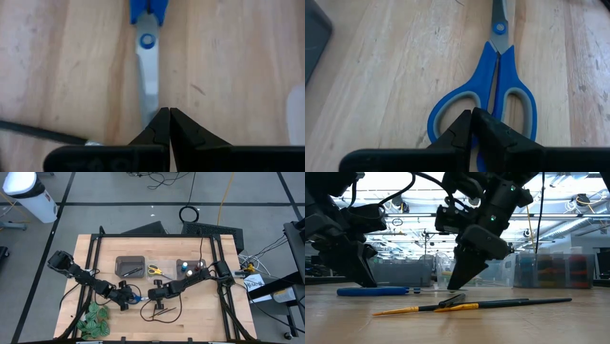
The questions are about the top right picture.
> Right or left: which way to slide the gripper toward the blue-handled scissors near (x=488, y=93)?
right
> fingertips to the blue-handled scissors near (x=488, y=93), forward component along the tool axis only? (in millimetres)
14
